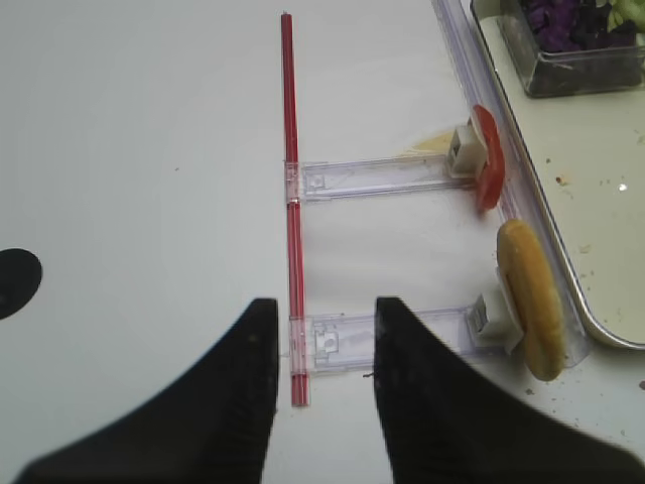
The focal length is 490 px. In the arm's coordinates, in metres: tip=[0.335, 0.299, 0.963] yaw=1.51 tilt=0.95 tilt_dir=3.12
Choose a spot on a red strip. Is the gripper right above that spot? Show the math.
Red strip: pixel (292, 206)
Spot straight below the gripper: (341, 453)
Offset right in the image ≈ -0.035 m
Offset up in the image ≈ 0.179 m
Image right, in the arm's axes = (cos(yaw), sin(yaw)) = (cos(1.51), sin(1.51)) = (0.061, 0.998)
Image up, in the arm's axes = (-sin(yaw), cos(yaw)) = (-0.998, 0.061)
Move = offset right × image right + offset up × image up = -0.035 × (0.061, 0.998) + 0.179 × (-0.998, 0.061) = (-0.181, -0.024) m
New position = tip + move = (0.335, 0.299) + (-0.181, -0.024) = (0.154, 0.275) m
Distance to move = √((-0.181)² + (-0.024)²) = 0.183 m
Lined up (within 0.02 m)? 0.183 ≥ 0.02, so no
